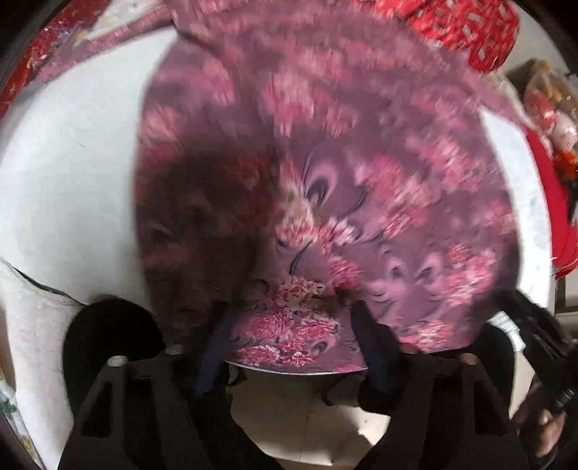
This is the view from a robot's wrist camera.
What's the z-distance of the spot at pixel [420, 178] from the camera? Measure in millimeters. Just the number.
138
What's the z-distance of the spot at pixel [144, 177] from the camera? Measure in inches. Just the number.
5.0
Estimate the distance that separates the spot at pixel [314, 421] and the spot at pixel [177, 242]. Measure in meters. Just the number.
0.654
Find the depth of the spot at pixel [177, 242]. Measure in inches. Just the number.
5.2
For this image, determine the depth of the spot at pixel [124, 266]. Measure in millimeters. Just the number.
127
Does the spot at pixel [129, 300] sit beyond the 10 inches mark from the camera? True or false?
false
